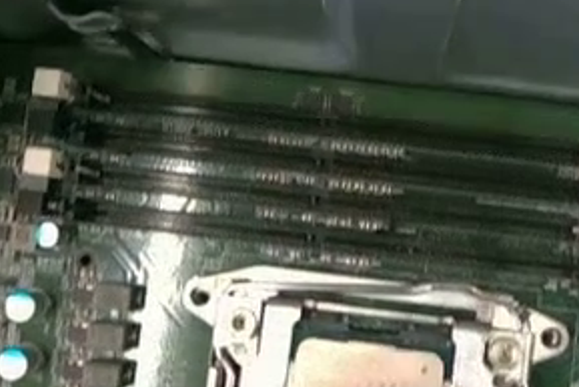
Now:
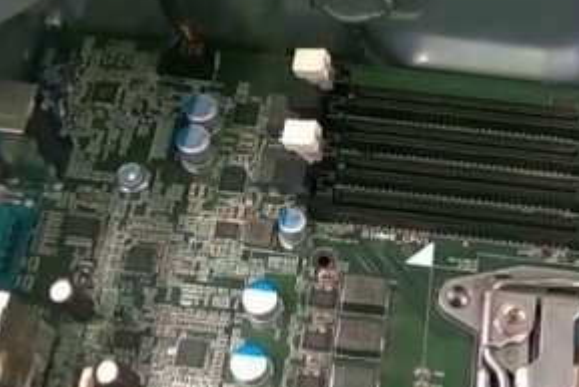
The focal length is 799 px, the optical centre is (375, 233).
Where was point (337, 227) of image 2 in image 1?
[97, 229]
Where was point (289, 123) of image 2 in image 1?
[29, 152]
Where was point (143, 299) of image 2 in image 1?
out of view
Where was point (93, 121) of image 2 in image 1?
out of view
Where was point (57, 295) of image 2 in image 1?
out of view
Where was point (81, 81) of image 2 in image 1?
out of view
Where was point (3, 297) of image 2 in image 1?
out of view
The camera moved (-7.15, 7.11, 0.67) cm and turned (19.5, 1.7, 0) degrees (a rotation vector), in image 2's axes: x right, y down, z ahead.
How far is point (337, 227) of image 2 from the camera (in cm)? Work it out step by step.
Same point in image 1: (97, 229)
Lens distortion: small
With the camera's turn undone = (97, 229) rotated by (-19.5, -1.7, 0) degrees = (52, 513)
Parallax in y = 513 - 227 = 286 px
Pixels from centre = 513 - 233 = 280 px
Depth = (focal length * move down - pixels from centre * move ahead) / parallax = (799 * 7.11 - 280 * 0.67) / 286 = (5680.89 - 187.6) / 286 = 5493.29 / 286 = 19.2 cm
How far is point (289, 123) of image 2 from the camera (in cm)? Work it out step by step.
Same point in image 1: (29, 152)
Lens distortion: small
With the camera's turn undone = (29, 152) rotated by (-19.5, -1.7, 0) degrees = (-9, 429)
Parallax in y = 429 - 123 = 306 px
Pixels from centre = 429 - 233 = 196 px
Depth = (focal length * move down - pixels from centre * move ahead) / parallax = (799 * 7.11 - 196 * 0.67) / 306 = (5680.89 - 131.32) / 306 = 5549.57 / 306 = 18.1 cm
